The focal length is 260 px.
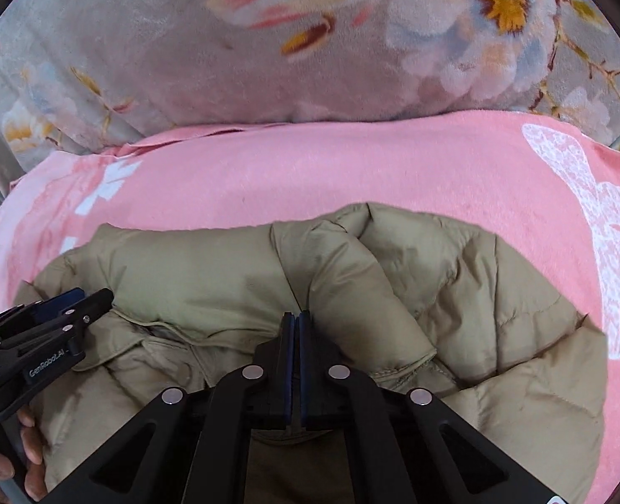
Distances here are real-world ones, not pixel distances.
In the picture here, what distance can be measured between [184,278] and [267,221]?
0.073m

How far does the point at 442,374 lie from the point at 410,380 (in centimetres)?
1.6

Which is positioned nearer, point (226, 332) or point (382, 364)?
point (382, 364)

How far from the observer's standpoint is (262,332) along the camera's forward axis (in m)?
0.112

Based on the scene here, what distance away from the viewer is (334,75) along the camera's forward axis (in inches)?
8.09

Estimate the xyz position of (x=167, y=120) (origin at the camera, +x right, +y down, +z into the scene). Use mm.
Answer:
(-190, -179, 281)

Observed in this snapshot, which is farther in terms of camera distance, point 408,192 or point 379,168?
point 379,168

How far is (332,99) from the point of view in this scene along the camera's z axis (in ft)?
0.789

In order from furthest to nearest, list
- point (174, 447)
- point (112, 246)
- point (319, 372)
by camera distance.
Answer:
point (112, 246), point (319, 372), point (174, 447)

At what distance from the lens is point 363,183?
0.177 metres

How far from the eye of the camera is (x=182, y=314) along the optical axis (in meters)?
0.118

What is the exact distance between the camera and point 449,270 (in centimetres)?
10.2

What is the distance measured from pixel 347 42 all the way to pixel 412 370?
0.782 feet

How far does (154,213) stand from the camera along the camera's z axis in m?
0.213

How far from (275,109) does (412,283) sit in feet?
0.819

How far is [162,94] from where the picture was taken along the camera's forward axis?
23.0 centimetres

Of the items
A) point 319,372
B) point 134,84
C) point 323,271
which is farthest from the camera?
point 134,84

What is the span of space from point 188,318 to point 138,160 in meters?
0.290

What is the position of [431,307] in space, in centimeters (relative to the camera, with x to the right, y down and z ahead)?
(5.2, 2.4, 10.2)

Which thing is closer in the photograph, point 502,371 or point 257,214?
point 502,371

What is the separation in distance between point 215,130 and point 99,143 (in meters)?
0.240

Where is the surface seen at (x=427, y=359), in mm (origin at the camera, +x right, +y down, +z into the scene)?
(45, 41, 86)

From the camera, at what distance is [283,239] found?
0.117 meters
